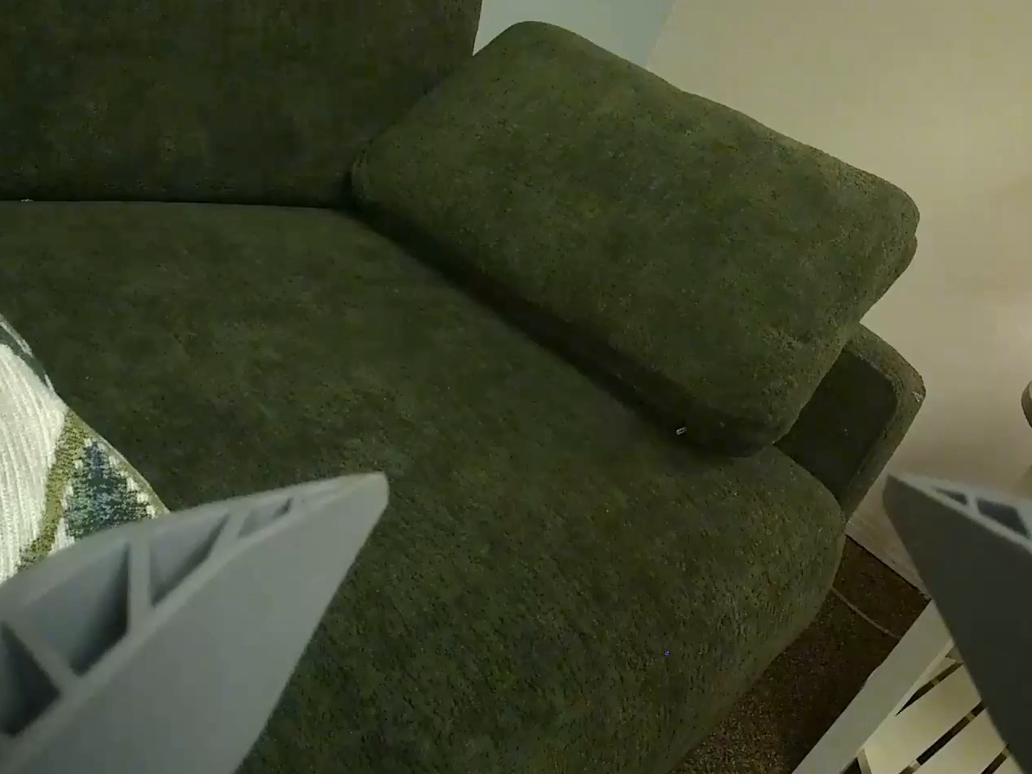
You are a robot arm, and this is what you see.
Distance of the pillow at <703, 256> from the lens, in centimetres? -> Roughly 61.4 centimetres.
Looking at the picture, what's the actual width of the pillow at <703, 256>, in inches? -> Somewhere near 10.2 inches.
